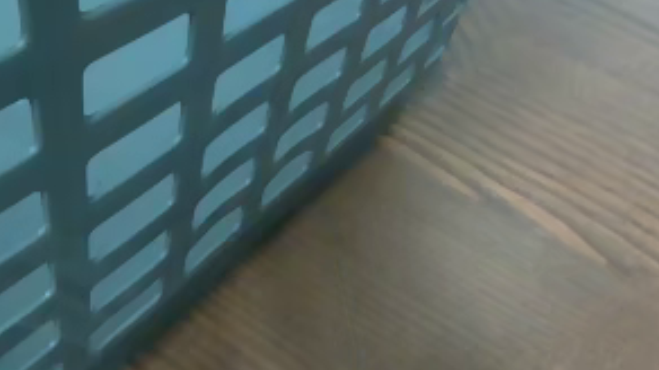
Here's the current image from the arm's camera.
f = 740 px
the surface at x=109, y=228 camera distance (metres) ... 0.182
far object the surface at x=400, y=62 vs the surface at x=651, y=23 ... surface at x=651, y=23
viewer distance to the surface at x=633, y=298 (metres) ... 0.300
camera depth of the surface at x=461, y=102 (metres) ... 0.374
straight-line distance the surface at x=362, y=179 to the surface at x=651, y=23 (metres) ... 0.251
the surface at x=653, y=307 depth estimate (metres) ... 0.298
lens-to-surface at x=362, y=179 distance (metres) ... 0.325
